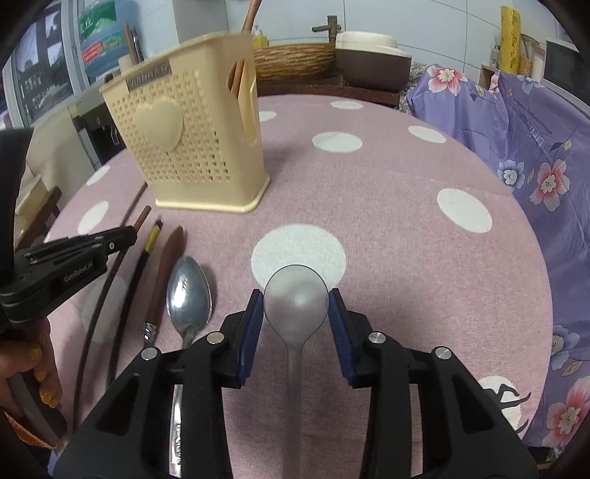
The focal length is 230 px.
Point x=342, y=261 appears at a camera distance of 164 millimeters.
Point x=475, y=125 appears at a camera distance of 442 millimeters.
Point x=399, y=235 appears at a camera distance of 176 millimeters.
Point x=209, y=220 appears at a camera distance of 205 millimeters.
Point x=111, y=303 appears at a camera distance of 147 millimeters.
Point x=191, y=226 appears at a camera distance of 202 millimeters.
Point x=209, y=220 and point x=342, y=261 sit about 129 millimeters from each other.
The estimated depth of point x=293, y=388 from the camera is 108 millimeters.
